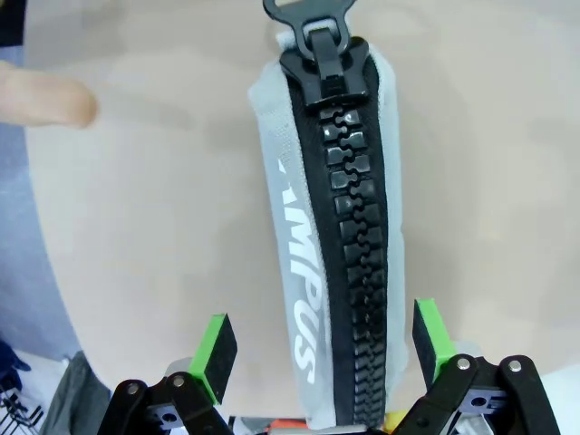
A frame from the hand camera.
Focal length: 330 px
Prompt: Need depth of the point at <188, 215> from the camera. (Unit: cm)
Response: 20.9

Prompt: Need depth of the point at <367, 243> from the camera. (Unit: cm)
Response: 10.8

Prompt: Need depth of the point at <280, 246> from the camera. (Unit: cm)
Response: 21.1

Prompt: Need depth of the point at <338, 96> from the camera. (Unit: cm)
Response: 10.3

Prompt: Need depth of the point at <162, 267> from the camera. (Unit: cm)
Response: 22.2

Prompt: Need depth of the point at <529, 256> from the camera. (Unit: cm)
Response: 20.4

